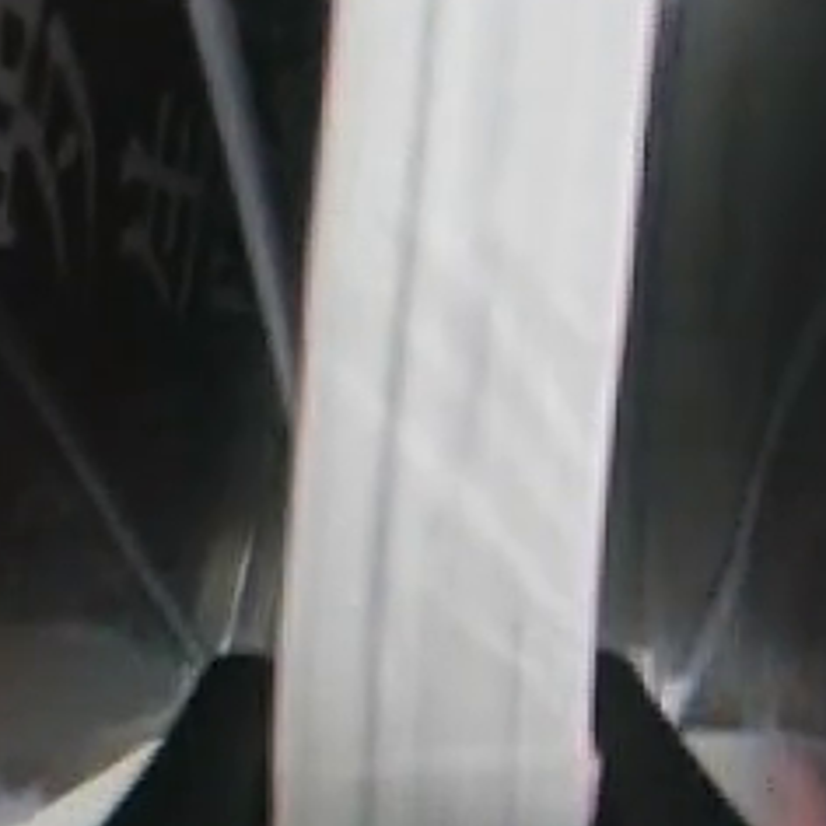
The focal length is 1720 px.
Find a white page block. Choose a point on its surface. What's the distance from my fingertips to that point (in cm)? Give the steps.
Where the fingertips would meet: at (413, 784), depth: about 12.0 cm
White page block: at (467, 253), depth: about 8.8 cm
Ahead = object depth - fingertip depth = 8.8 - 12.0 = -3.2 cm
Right of the fingertips: about 0.3 cm
Down from the fingertips: about -3.6 cm
Distance = sqrt(ahead^2 + right^2 + down^2) = sqrt((-3.2)^2 + 0.3^2 + (-3.6)^2) = 4.8 cm
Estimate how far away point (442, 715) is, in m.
0.087
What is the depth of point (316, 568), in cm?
8.8
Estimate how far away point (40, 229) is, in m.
0.165
